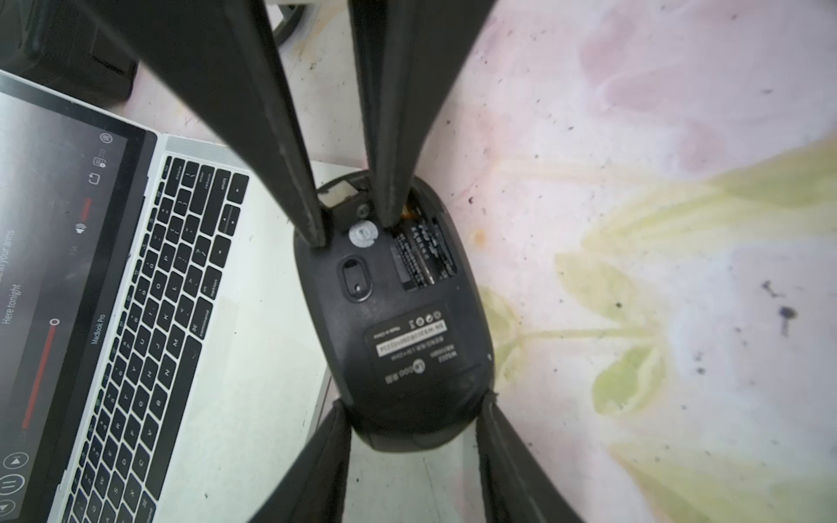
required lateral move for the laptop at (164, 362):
Left.
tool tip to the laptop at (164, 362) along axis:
7.9 cm.
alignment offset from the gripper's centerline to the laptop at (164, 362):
16.2 cm to the left; 5.7 cm down.
